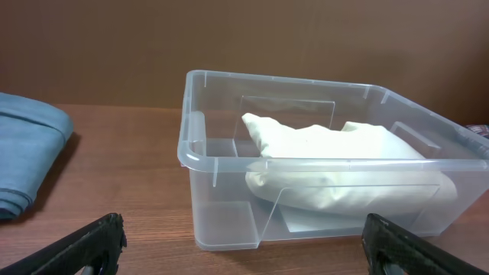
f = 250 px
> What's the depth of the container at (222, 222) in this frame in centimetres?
25
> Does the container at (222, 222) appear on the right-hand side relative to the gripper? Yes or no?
No.
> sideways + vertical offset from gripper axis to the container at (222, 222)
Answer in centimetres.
left 2 / down 12
